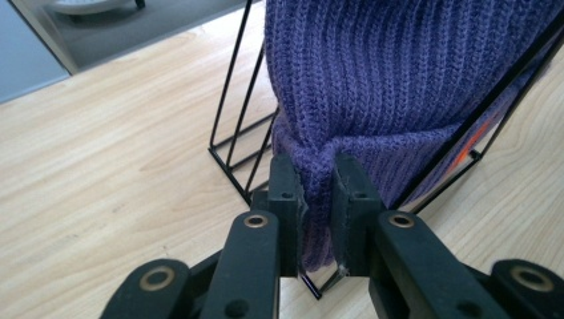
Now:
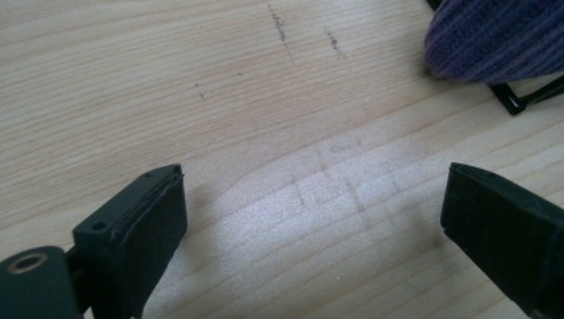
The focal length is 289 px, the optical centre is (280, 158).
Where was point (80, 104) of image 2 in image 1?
out of view
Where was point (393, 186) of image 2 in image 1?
out of view
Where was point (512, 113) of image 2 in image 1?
[318, 299]
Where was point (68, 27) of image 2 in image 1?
[31, 306]
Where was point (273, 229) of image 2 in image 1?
out of view
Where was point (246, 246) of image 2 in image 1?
out of view
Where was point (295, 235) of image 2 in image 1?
out of view
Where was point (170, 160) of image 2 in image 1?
out of view
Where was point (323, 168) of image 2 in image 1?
out of view
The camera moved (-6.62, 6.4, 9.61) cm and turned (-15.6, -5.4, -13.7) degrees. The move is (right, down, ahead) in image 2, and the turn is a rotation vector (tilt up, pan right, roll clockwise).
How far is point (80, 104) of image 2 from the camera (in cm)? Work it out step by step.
Same point in image 1: out of view, so can't triangulate
Depth by eye ≈ 12.0 cm
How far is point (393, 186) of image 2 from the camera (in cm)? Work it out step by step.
Same point in image 1: out of view, so can't triangulate
Depth by eye ≈ 10.7 cm
